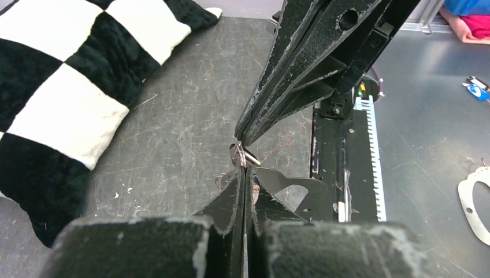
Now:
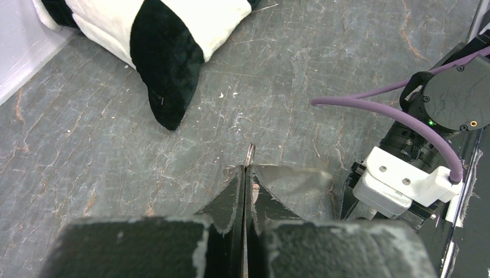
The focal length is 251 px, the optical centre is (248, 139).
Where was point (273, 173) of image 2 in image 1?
hidden
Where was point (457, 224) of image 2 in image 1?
hidden
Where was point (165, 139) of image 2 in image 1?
hidden
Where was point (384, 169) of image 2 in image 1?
hidden
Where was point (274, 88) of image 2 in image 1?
[165, 172]
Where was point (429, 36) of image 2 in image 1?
hidden
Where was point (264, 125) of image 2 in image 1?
[162, 211]
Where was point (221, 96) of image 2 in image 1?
[116, 196]
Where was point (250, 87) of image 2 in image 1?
[143, 178]
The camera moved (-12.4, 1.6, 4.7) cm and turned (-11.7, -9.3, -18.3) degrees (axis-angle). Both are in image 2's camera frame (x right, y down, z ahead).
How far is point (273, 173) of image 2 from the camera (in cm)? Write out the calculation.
Match in image 1: hidden, so can't triangulate
Depth ~ 39.7 cm
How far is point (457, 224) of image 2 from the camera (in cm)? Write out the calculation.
Match in image 1: hidden, so can't triangulate
Depth ~ 35.7 cm
